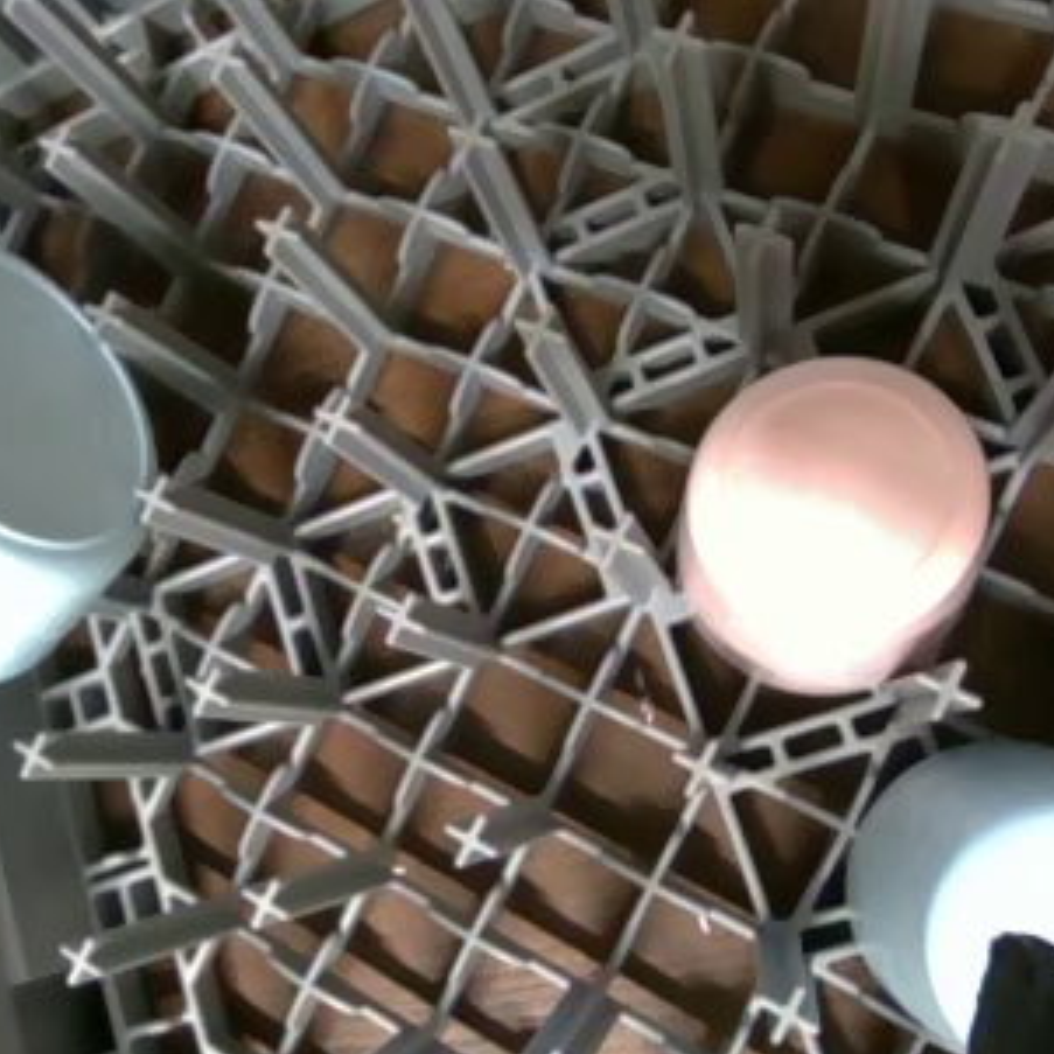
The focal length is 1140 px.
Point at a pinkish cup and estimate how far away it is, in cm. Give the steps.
Location: (838, 484)
Edge pixels: (687, 489), (975, 561)
Apparent span = √((975 − 687)² + (561 − 489)²) = 297 px
Actual span ≈ 5.6 cm
Depth = focal length × actual span / apparent span = 1140 × 5.6 / 297 = 21.5 cm
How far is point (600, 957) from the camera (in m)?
0.330
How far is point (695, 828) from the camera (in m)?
0.320
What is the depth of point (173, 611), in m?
0.374
